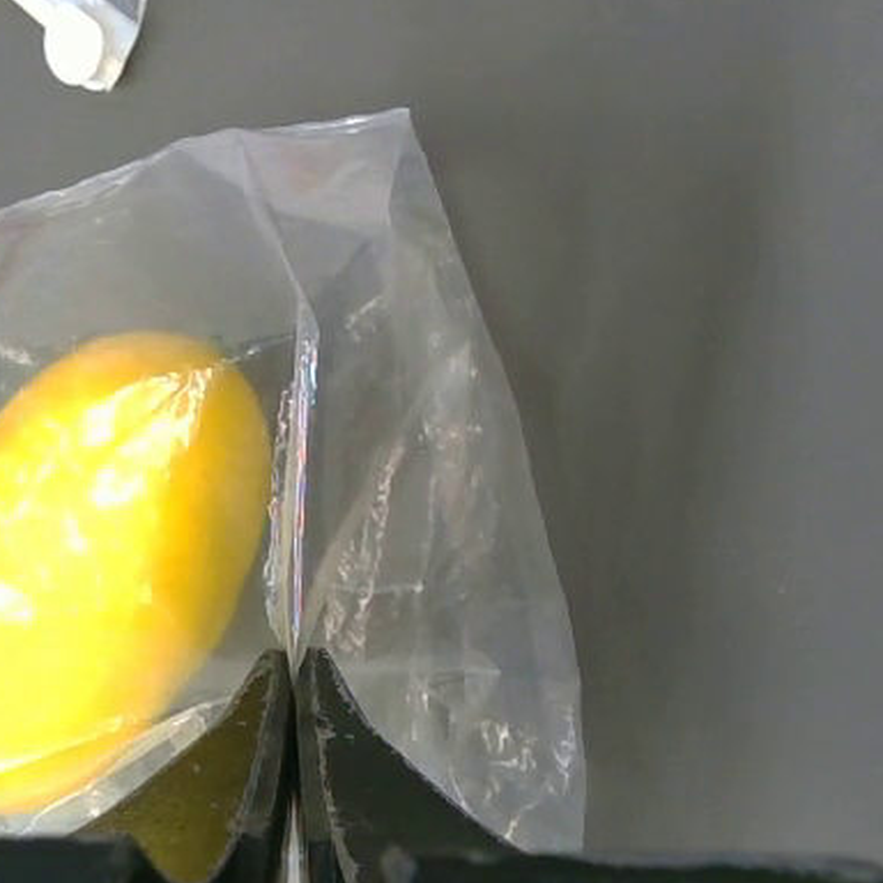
Quick check: fingertips to the yellow fake fruit, along the approach axis, how far? Round it. Answer: Approx. 1 in.
Looking at the gripper, is the yellow fake fruit off to its left or its right? Answer: Confirmed: left.
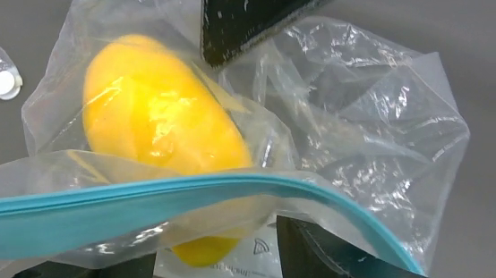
Looking at the gripper, is the yellow fake fruit off to its left or its right? Answer: Confirmed: left.
